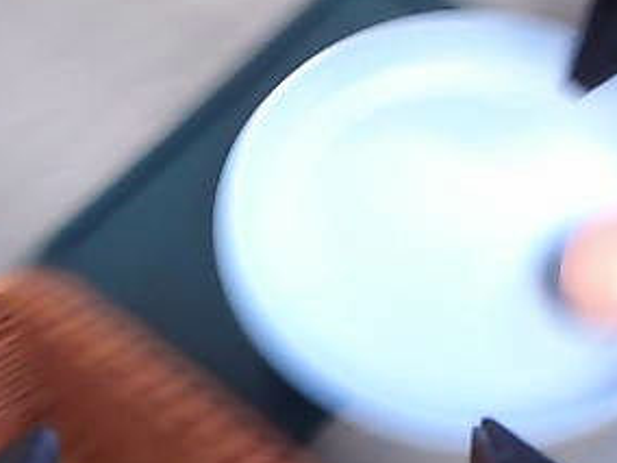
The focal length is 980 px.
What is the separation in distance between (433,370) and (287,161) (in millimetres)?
110

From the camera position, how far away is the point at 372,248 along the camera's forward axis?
0.42 m

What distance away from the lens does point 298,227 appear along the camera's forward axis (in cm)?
42.1

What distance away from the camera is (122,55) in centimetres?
54.9

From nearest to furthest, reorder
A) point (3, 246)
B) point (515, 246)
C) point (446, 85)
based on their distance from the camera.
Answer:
point (515, 246), point (446, 85), point (3, 246)

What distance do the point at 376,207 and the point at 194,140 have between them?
12.1cm

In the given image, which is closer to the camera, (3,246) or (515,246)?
(515,246)

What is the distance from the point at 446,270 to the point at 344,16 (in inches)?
7.32

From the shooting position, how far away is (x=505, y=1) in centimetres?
53.7

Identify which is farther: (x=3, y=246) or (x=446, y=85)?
(x=3, y=246)

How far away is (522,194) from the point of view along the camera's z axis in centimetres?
43.0

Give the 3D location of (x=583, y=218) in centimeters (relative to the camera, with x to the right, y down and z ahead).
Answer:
(11.6, -0.6, 42.1)

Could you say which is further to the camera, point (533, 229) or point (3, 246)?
point (3, 246)

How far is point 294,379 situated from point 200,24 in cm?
22.6

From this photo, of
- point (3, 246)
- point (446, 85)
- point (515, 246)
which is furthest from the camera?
point (3, 246)

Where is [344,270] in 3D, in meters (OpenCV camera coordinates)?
(0.015, 0.016, 0.416)

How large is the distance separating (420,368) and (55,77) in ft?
0.92

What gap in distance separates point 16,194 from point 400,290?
0.714 feet

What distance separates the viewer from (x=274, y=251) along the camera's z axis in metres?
0.41

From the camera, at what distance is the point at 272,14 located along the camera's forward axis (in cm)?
55.2

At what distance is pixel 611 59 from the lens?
41.9 cm

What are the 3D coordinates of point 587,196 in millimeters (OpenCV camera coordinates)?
(119, -15, 426)

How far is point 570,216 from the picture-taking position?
0.42m
